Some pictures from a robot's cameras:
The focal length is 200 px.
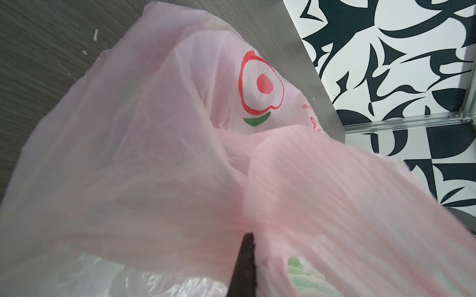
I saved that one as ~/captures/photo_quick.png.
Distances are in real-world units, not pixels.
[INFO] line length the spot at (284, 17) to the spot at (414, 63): 47.5 centimetres
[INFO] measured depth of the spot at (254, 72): 15.2 centimetres
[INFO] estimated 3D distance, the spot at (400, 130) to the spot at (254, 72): 97.9 centimetres
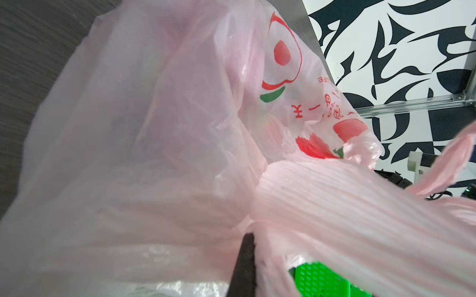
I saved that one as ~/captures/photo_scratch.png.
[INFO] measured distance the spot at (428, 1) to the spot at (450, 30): 13.5 centimetres
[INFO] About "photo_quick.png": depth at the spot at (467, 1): 40.4 centimetres
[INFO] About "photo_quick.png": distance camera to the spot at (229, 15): 29.9 centimetres
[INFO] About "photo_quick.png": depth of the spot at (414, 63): 58.0 centimetres
